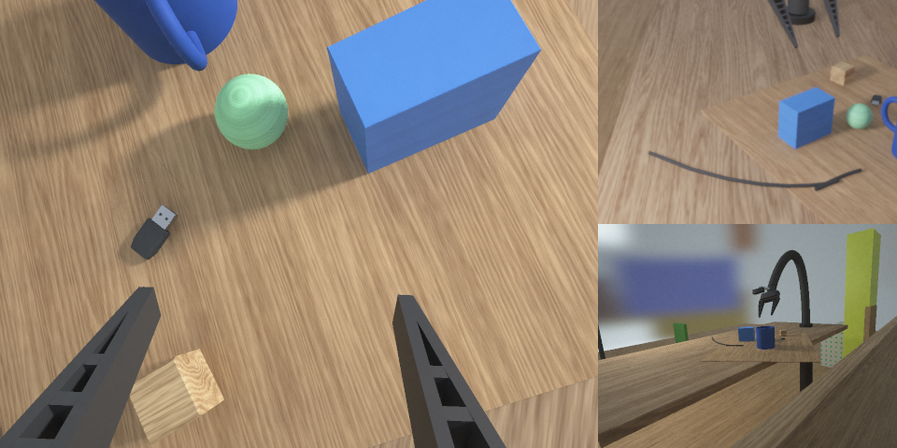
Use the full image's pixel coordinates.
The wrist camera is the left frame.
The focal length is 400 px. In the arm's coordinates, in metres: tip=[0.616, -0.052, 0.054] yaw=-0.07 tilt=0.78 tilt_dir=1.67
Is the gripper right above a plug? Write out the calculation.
Plug: at (153, 232)
Spot straight below the gripper: (323, 300)
Offset right in the picture: about -0.107 m
Offset up in the picture: about 0.038 m
Picture right, in the arm's axes = (cos(yaw), sin(yaw)) = (cos(-0.07), sin(-0.07)) = (0.998, -0.070)
Picture up, in the arm's axes = (-sin(yaw), cos(yaw)) = (0.070, 0.998)
Move = offset right * picture right + offset up * picture up = -0.107 * (0.998, -0.070) + 0.038 * (0.070, 0.998) = (-0.104, 0.045) m
New position = tip + move = (0.616, -0.052) + (-0.104, 0.045) = (0.512, -0.007) m
Distance to move = sqrt((-0.104)^2 + 0.045^2) = 0.113 m
Lined up (within 0.02 m)? 0.113 >= 0.02, so no
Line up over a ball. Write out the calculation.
Ball: at (250, 111)
Spot straight below the gripper: (323, 300)
Offset right in the picture: about -0.036 m
Offset up in the picture: about 0.100 m
Picture right, in the arm's axes = (cos(yaw), sin(yaw)) = (cos(-0.07), sin(-0.07)) = (0.998, -0.070)
Picture up, in the arm's axes = (-sin(yaw), cos(yaw)) = (0.070, 0.998)
Move = offset right * picture right + offset up * picture up = -0.036 * (0.998, -0.070) + 0.100 * (0.070, 0.998) = (-0.029, 0.102) m
New position = tip + move = (0.616, -0.052) + (-0.029, 0.102) = (0.587, 0.050) m
Distance to move = sqrt((-0.029)^2 + 0.102^2) = 0.106 m
Lined up before the move (within 0.02 m)? 0.106 >= 0.02, so no
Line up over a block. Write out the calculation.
Block: at (174, 395)
Spot straight below the gripper: (323, 300)
Offset right in the picture: about -0.072 m
Offset up in the picture: about -0.050 m
Picture right, in the arm's axes = (cos(yaw), sin(yaw)) = (cos(-0.07), sin(-0.07)) = (0.998, -0.070)
Picture up, in the arm's axes = (-sin(yaw), cos(yaw)) = (0.070, 0.998)
Move = offset right * picture right + offset up * picture up = -0.072 * (0.998, -0.070) + (-0.050) * (0.070, 0.998) = (-0.075, -0.045) m
New position = tip + move = (0.616, -0.052) + (-0.075, -0.045) = (0.541, -0.097) m
Distance to move = sqrt((-0.075)^2 + (-0.045)^2) = 0.087 m
Lined up before the move (within 0.02 m)? 0.087 >= 0.02, so no
